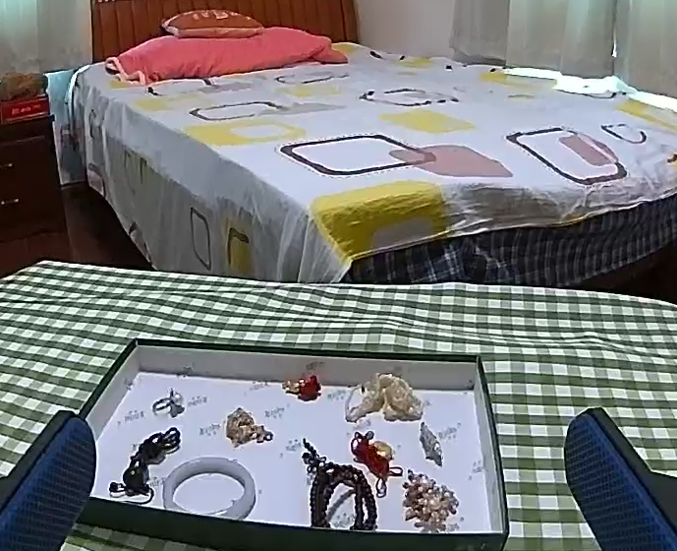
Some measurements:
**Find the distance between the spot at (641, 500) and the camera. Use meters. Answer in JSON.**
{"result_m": 0.084}

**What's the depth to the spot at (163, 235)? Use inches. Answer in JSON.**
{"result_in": 55.1}

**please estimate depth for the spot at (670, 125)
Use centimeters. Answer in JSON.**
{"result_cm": 145.2}

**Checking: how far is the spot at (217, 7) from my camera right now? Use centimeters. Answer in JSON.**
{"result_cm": 261.5}

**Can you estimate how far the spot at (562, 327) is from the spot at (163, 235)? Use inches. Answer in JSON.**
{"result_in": 39.5}

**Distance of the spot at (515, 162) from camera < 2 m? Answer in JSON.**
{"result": true}

